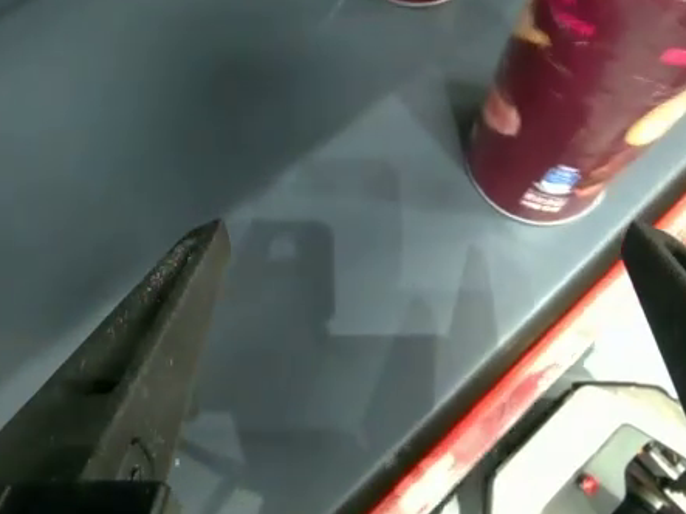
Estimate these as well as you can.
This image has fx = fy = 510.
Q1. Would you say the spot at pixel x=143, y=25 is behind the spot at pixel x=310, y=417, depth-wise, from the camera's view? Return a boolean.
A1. true

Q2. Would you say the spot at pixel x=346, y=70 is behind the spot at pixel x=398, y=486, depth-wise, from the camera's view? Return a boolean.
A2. true

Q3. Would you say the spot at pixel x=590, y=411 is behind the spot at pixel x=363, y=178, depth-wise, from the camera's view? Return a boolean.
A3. true

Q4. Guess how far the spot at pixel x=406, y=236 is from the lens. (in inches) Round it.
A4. 9 in

